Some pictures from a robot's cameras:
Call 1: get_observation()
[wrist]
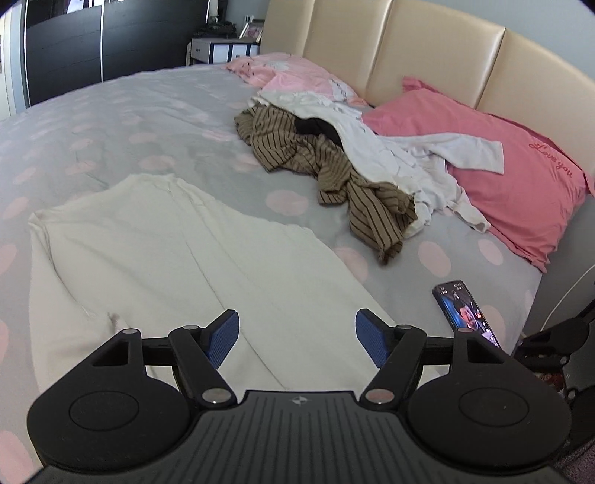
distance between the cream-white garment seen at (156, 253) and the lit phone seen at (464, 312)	43 cm
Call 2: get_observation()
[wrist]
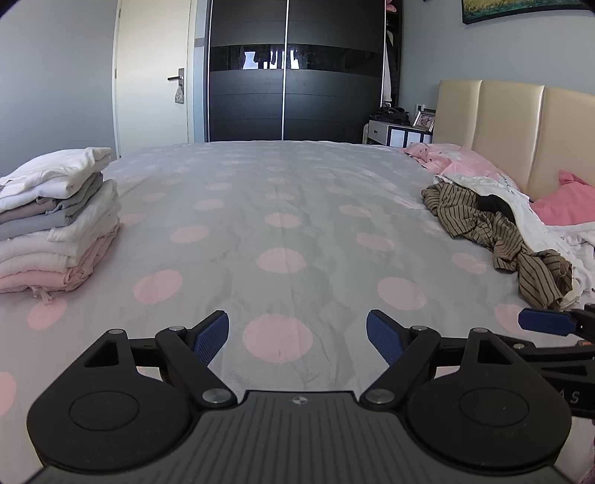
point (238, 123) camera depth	228 cm
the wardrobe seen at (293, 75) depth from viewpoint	210 cm
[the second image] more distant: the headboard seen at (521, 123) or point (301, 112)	point (301, 112)
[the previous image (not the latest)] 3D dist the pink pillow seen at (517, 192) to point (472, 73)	47 cm
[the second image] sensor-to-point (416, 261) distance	43 cm
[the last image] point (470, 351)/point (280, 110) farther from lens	point (280, 110)
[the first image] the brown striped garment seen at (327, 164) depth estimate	50 cm
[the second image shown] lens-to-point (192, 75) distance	197 cm
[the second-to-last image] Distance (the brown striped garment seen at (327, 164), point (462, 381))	48 cm
